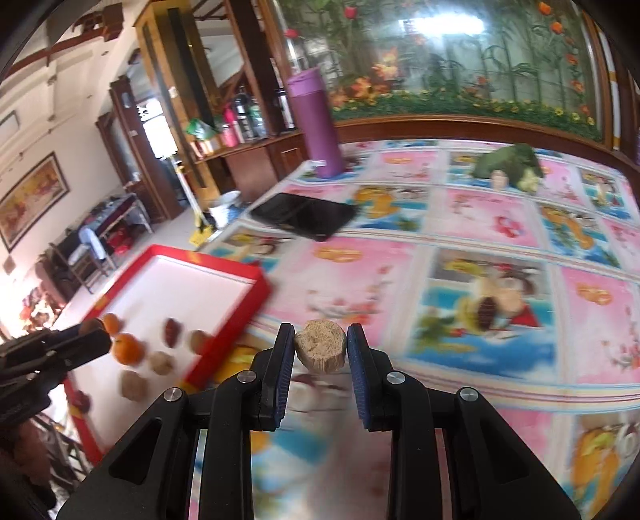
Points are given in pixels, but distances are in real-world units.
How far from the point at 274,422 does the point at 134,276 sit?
15.12 inches

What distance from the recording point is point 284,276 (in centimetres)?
26.5

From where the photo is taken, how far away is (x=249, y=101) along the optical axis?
4.730 feet

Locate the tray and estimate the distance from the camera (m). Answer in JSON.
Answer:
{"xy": [224, 268], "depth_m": 0.266}

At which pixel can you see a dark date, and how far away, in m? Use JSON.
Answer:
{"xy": [172, 332], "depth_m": 0.210}

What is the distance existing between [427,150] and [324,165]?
0.215 meters

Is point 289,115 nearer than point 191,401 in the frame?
No

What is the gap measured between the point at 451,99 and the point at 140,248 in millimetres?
3708

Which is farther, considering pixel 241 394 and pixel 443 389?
pixel 443 389

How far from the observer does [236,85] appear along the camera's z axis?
1507mm

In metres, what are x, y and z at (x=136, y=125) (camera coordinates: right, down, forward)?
(-2.606, -2.031, 2.368)

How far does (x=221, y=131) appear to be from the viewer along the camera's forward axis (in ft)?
5.381

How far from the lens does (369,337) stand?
0.594 ft

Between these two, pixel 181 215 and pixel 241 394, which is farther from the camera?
pixel 181 215

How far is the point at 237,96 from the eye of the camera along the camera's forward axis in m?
1.425

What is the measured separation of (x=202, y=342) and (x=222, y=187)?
2.104 meters

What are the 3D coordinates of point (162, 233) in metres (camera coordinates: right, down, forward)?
(-2.167, -0.476, 2.922)

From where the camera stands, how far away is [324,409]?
0.475 feet

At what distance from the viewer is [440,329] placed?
0.545ft
